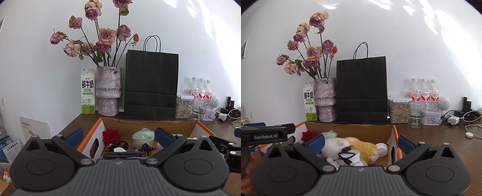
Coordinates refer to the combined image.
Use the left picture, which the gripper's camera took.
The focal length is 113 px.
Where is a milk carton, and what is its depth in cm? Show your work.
Pixel: (88, 92)
Endpoints: (87, 68), (88, 113)
Apparent size = √((88 - 87)² + (113 - 68)²) = 45 px
Real size ≈ 23.5 cm
Depth = focal length × real size / apparent size = 113 × 23.5 / 45 = 59.0 cm
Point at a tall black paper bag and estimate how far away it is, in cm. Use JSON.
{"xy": [151, 84], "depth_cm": 50.6}
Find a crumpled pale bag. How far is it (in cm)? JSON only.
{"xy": [143, 136], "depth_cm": 27.2}
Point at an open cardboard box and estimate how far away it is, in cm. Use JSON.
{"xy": [150, 125], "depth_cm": 33.3}
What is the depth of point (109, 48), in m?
0.428
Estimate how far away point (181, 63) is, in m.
0.565
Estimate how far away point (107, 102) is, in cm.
54.2
